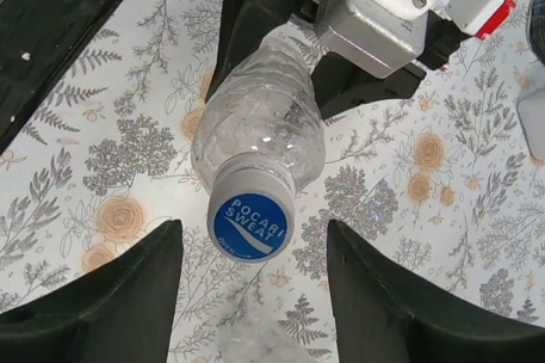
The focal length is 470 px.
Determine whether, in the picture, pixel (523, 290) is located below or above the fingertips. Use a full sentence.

Pixel (523, 290) appears below the fingertips in the picture.

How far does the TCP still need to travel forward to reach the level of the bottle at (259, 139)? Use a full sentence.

Along the gripper's pointing direction, the bottle at (259, 139) lies ahead of the fingertips by 4.7 centimeters.

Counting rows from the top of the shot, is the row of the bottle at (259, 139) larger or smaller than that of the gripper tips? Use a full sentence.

The row number is smaller for the bottle at (259, 139).

